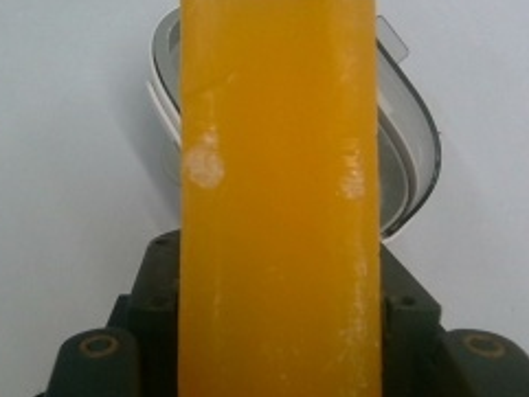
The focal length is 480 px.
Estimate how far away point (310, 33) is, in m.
0.073
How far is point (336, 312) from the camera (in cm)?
7.1
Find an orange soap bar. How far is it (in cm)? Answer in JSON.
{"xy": [282, 224], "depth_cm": 7.2}
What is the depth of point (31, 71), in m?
0.242
